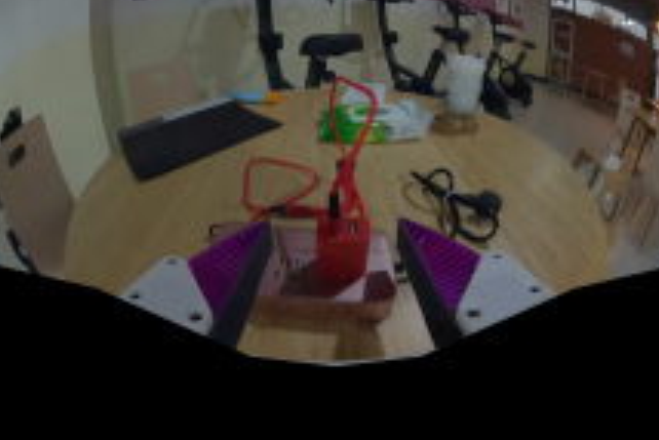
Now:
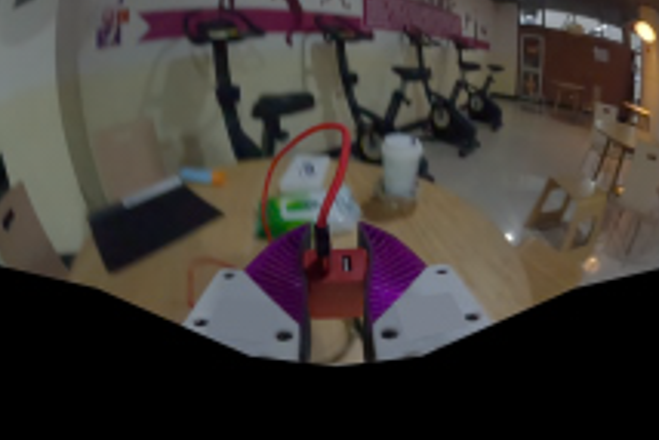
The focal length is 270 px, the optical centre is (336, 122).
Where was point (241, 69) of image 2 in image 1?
[283, 21]
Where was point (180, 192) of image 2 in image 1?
[230, 106]
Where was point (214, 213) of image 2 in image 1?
[270, 125]
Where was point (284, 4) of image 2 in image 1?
out of view
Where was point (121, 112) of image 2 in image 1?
[155, 61]
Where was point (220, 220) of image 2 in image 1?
[278, 129]
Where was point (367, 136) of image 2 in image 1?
hidden
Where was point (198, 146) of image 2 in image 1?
hidden
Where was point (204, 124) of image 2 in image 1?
[242, 75]
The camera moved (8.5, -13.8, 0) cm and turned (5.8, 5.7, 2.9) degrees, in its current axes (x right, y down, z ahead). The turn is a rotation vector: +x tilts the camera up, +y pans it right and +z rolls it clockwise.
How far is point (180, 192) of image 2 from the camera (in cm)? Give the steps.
Same point in image 1: (230, 106)
Lens distortion: too large to triangulate
Depth by eye ≈ 59.5 cm
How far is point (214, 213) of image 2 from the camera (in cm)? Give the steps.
Same point in image 1: (270, 125)
Lens distortion: too large to triangulate
Depth by eye ≈ 53.4 cm
